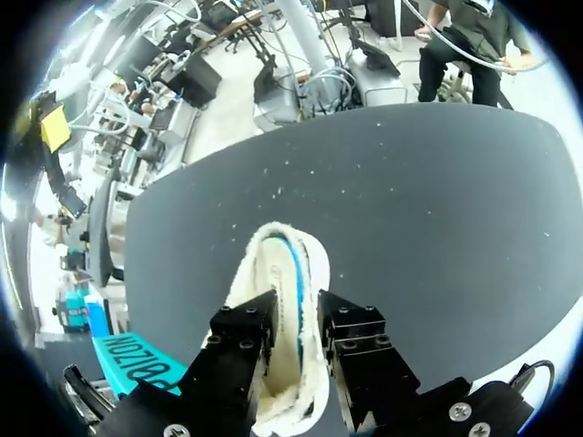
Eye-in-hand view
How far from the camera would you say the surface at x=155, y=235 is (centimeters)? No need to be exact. 33
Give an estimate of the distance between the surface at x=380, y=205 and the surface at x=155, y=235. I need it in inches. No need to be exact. 16
